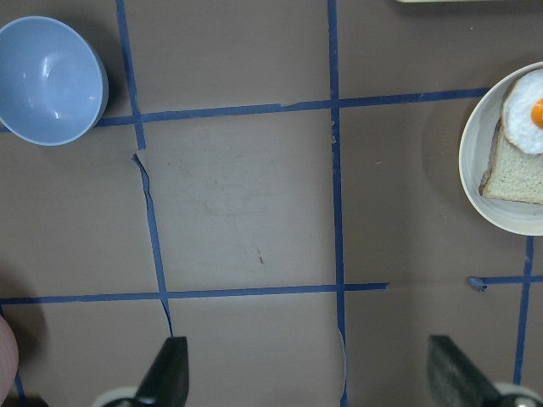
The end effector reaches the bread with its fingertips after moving 0.263 meters right, 0.057 meters up and 0.305 meters forward.
